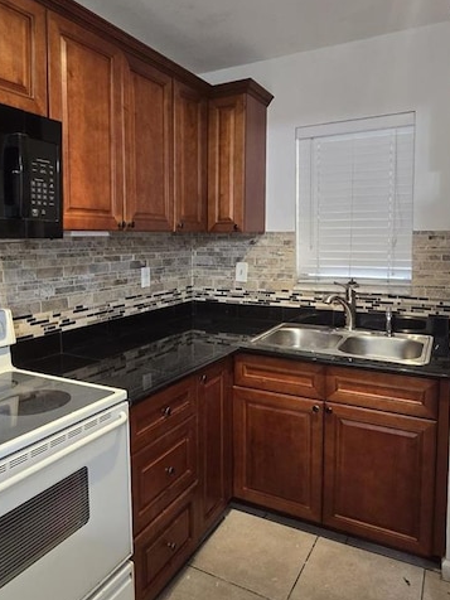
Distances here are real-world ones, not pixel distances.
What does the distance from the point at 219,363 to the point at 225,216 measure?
0.89 m

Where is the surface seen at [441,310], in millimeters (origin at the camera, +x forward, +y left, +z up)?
(2401, -1100, -47)

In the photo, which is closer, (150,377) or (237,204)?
(150,377)

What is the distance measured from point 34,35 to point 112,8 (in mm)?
661

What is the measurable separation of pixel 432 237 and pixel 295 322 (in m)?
0.86

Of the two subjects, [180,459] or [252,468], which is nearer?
[180,459]

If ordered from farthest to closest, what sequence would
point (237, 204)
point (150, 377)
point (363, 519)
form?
point (237, 204), point (363, 519), point (150, 377)

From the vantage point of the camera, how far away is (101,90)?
72.0 inches

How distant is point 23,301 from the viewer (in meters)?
1.89

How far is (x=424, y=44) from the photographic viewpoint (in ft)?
7.59

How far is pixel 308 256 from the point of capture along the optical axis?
2.75m

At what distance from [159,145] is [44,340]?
3.53ft

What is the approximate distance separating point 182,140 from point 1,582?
200 centimetres

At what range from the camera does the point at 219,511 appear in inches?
90.8

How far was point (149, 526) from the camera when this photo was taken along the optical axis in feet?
5.65

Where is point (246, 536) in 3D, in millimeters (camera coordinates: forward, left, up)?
(2226, -94, -1105)

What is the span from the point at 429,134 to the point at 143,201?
1493mm

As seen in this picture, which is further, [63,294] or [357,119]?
[357,119]

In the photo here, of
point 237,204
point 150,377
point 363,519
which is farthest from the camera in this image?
point 237,204

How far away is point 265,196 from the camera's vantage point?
282 centimetres

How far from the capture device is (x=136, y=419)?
161 centimetres

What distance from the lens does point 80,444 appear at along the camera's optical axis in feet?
4.26

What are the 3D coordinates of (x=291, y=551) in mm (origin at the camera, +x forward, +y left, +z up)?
(2136, -293, -1122)
